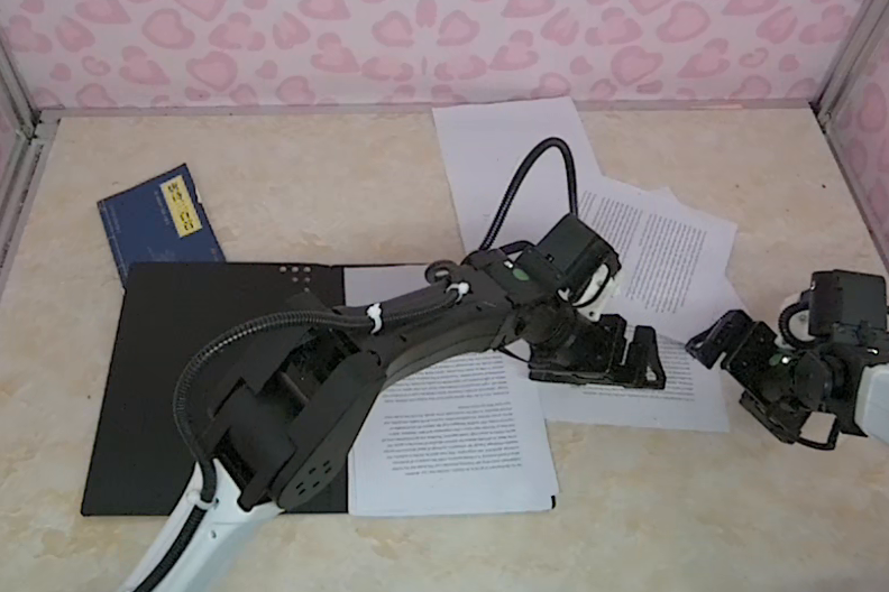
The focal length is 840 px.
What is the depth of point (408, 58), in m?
1.207
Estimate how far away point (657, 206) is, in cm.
111.8
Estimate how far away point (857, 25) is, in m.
1.148
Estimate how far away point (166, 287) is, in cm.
104.1
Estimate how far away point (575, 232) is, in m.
0.788
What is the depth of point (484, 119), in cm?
121.6
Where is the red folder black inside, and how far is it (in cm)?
(166, 296), 104.2 cm
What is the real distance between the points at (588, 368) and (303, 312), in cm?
36.7
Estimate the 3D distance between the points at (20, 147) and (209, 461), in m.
0.817
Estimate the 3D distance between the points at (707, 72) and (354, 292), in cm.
61.7
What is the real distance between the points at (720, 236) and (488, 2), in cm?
43.0
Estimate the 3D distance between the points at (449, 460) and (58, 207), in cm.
62.0
